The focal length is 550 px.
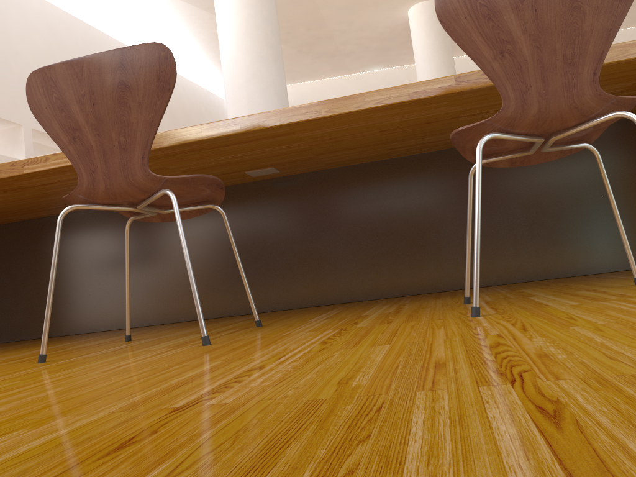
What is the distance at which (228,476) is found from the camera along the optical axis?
33 cm

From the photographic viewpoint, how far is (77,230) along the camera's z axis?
2.52m

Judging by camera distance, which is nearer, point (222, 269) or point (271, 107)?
point (222, 269)

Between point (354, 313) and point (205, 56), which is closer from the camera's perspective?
point (354, 313)

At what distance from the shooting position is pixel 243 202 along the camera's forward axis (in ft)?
7.73

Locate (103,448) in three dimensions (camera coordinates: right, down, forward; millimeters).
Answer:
(-167, 164, 429)

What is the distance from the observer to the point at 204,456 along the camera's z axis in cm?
38

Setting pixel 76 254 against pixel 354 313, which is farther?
pixel 76 254

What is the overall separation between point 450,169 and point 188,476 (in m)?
1.98

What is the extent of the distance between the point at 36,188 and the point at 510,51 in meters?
1.65

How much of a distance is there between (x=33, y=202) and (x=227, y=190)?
2.53ft

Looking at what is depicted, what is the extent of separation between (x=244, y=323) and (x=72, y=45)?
12.9ft

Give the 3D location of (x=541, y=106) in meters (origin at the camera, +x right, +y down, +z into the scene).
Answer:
(0.44, -0.26, 1.09)

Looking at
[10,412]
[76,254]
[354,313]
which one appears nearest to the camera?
[10,412]

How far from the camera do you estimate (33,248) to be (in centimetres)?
257

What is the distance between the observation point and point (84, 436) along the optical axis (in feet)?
1.57

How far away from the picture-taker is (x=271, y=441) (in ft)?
1.28

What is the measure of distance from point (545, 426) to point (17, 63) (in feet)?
14.8

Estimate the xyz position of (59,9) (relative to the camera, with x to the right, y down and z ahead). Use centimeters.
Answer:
(-214, -189, 455)

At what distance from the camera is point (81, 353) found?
1382mm

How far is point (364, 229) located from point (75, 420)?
5.76 ft

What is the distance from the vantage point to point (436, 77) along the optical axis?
5.99 metres

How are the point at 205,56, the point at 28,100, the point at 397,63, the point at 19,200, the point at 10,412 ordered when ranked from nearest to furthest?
1. the point at 10,412
2. the point at 28,100
3. the point at 19,200
4. the point at 205,56
5. the point at 397,63
